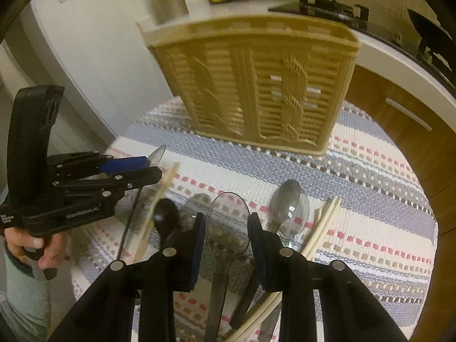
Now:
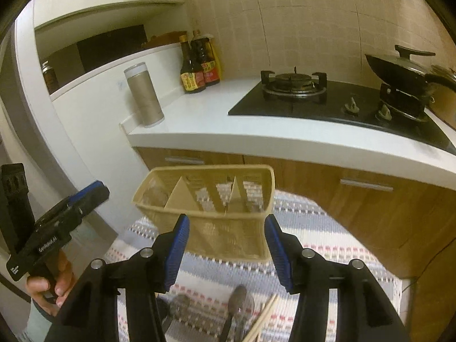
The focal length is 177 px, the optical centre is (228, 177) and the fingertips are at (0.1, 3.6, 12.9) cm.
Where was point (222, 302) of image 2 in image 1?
[261, 206]
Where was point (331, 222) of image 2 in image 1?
[381, 131]
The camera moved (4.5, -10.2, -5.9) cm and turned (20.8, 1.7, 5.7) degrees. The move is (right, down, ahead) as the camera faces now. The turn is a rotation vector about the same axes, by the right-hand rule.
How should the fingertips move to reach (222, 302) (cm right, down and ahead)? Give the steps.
Same point in image 1: (261, 206)
Lens distortion: large, but it has little effect on this depth
Corrected for the turn = (261, 206) rotated by (-20.8, -1.7, -5.7) degrees = (266, 275)
Shift in x = 266 − 222 = 44 px
Pixels from centre = 266 − 228 = 38 px
Depth = (focal length × move right − pixels from centre × move ahead) ÷ shift = (177 × 4.5 − 38 × (-5.9)) ÷ 44 = (796.5 − (-224.2)) ÷ 44 = 1020.7 ÷ 44 = 23.2 cm
Right of the camera ≈ -1.0 cm
Down from the camera ≈ 20.2 cm
Offset = (right, down, depth) − fingertips = (-1.0, 20.2, 23.2) − (0.1, 3.6, 12.9) = (-1.1, 16.6, 10.3) cm
Would closing now pinch that exact spot? no
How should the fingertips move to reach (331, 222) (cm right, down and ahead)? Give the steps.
Same point in image 1: (381, 131)
Lens distortion: too large to triangulate
Estimated depth ≈ 27.3 cm
Right of the camera ≈ 18.6 cm
Down from the camera ≈ 8.1 cm
Offset = (right, down, depth) − fingertips = (18.6, 8.1, 27.3) − (0.1, 3.6, 12.9) = (18.5, 4.5, 14.4) cm
Would closing now pinch that exact spot? no
